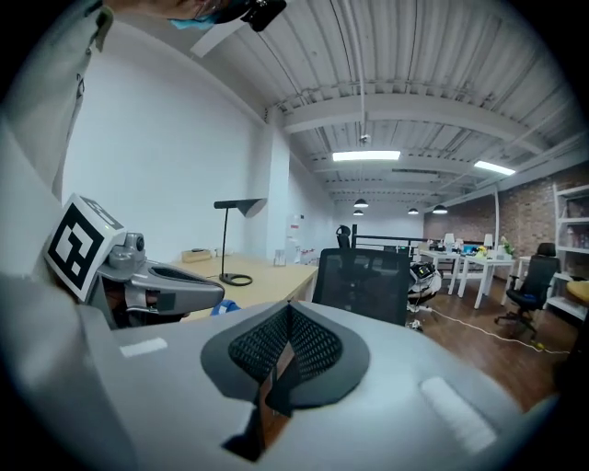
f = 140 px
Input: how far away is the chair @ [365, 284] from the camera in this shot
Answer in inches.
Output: Somewhere near 25.3 inches.
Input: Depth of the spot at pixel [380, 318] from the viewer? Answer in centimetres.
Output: Its depth is about 54.6 centimetres.
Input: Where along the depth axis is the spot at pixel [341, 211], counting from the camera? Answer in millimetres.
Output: Maybe 5052 millimetres.
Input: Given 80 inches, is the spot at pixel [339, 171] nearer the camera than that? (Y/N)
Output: N
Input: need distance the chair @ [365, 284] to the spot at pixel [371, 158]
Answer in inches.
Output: About 94.1 inches.
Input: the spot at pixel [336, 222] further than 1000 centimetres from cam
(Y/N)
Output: N
